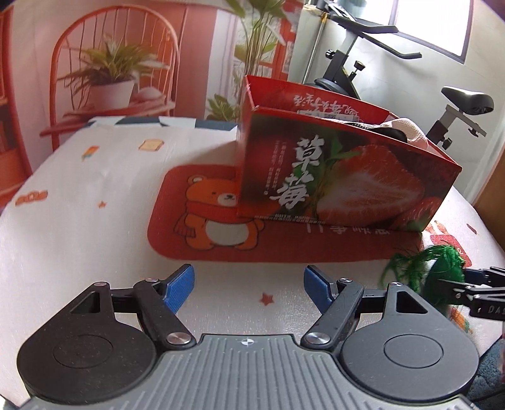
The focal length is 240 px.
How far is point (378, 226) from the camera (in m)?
0.297
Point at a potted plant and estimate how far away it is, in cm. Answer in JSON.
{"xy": [111, 71], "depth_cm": 51.8}
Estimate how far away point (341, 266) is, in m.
0.244
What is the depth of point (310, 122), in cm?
20.2
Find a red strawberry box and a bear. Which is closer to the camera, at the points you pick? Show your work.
Red strawberry box: at (305, 167), depth ~ 23.4 cm
Bear: at (209, 224), depth ~ 26.4 cm
Depths: 23.4 < 26.4
Closer: red strawberry box
